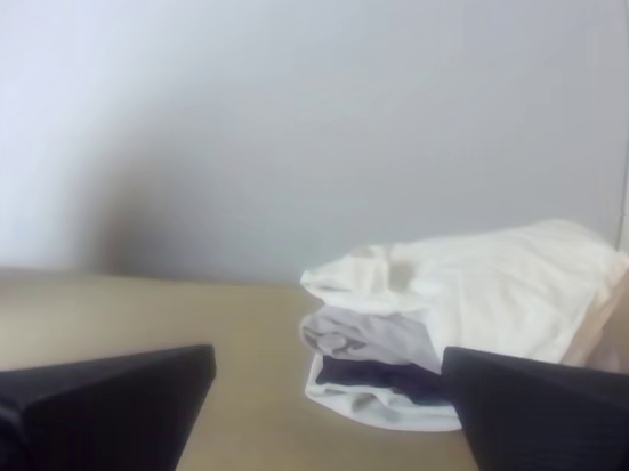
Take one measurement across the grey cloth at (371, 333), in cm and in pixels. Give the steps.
True size ≈ 3.9 cm
Endpoints: (368, 359), (374, 316)
Size in the image = √((374 - 368)² + (359 - 316)²) = 43 px
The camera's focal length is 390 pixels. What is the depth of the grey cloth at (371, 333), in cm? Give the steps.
Distance from the camera = focal length × true size / size in the image = 390 × 3.9 / 43 = 35.4 cm
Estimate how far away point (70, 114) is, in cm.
72.8
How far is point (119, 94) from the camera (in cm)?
70.4
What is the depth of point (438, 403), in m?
0.316
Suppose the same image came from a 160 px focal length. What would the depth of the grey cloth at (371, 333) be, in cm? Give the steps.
Distance from the camera = focal length × true size / size in the image = 160 × 3.9 / 43 = 14.5 cm
